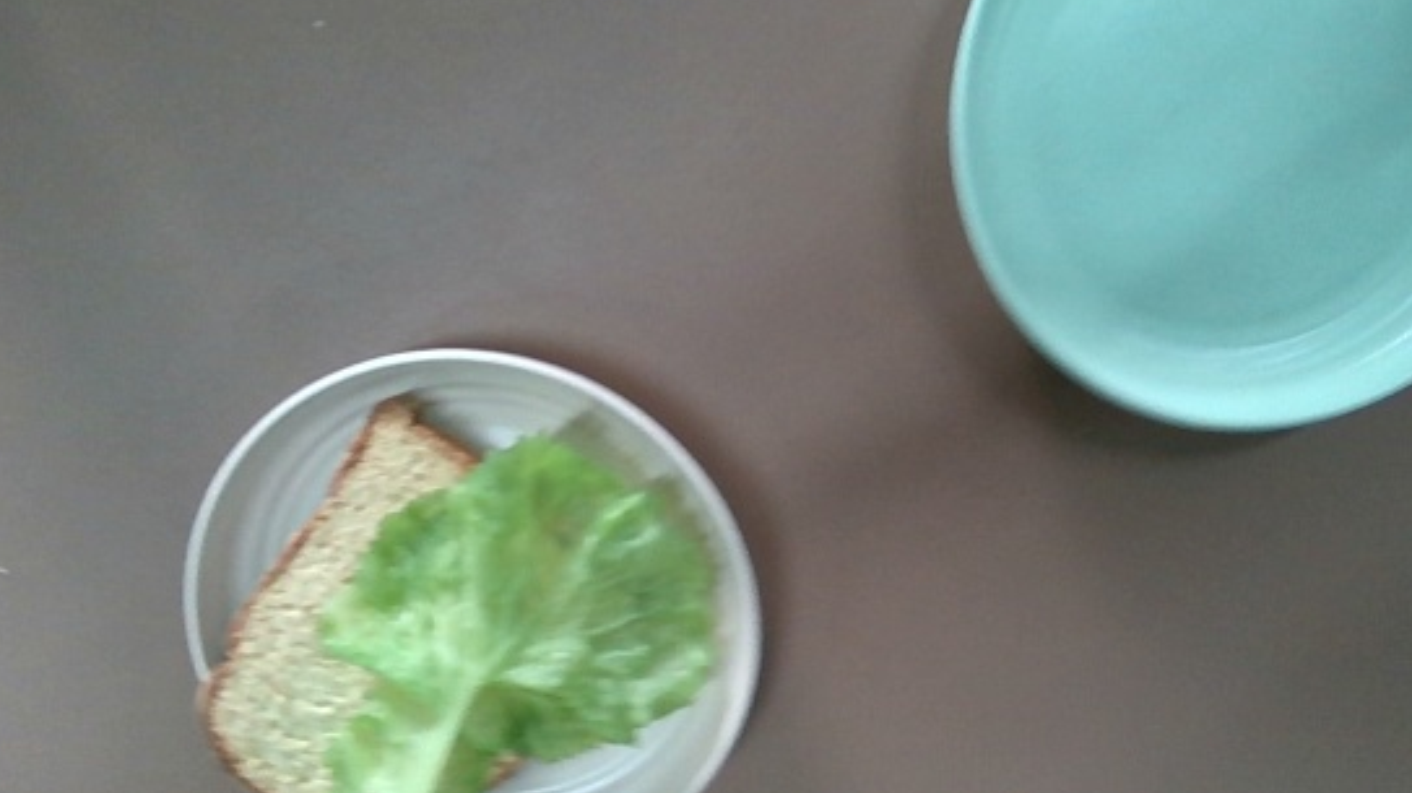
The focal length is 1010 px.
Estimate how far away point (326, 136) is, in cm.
33.6
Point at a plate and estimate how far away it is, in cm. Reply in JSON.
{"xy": [1265, 81], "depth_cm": 32.2}
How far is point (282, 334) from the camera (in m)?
0.353
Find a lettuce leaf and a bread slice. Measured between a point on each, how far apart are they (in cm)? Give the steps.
Lettuce leaf: at (526, 612), depth ≈ 33.0 cm
Bread slice: at (276, 703), depth ≈ 34.1 cm
Difference in the image plane ≈ 9.4 cm
Depth difference = 34.1 - 33.0 = 1.1 cm
Straight-line distance = sqrt(difference in the image plane^2 + depth difference^2) = sqrt(9.4^2 + 1.1^2) = 9.5 cm
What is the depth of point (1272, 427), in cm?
32.7
